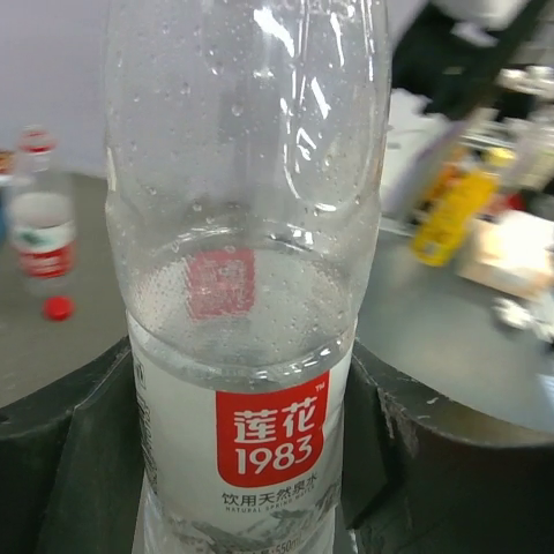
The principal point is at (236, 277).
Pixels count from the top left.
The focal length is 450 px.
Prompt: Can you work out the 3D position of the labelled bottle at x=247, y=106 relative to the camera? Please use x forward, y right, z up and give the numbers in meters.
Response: (0.074, 0.002, 0.028)

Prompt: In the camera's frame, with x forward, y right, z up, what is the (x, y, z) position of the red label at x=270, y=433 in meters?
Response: (0.086, 0.006, -0.030)

